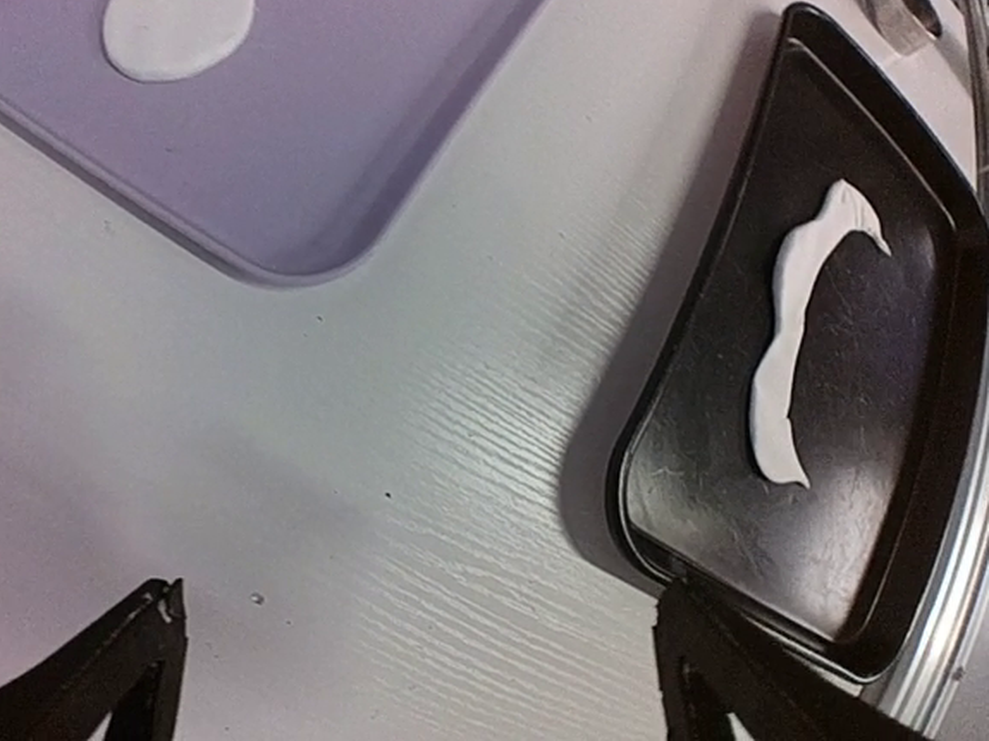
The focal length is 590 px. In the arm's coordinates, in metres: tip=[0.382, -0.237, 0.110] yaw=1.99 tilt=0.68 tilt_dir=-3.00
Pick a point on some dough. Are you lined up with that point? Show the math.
Dough: at (181, 14)
Where the gripper would land if it went straight down: (356, 532)
Error right in the image ~ -0.080 m
Error up in the image ~ 0.198 m
Image right, in the arm's axes = (cos(yaw), sin(yaw)) = (cos(1.99), sin(1.99)) = (-0.407, 0.913)
Image up, in the arm's axes = (-sin(yaw), cos(yaw)) = (-0.913, -0.407)
Move = error right * image right + error up * image up = -0.080 * (-0.407, 0.913) + 0.198 * (-0.913, -0.407) = (-0.148, -0.154) m
New position = tip + move = (0.382, -0.237) + (-0.148, -0.154) = (0.234, -0.391) m
Distance to move = sqrt((-0.148)**2 + (-0.154)**2) = 0.214 m
Lined up (within 0.02 m)? 0.214 >= 0.02, so no
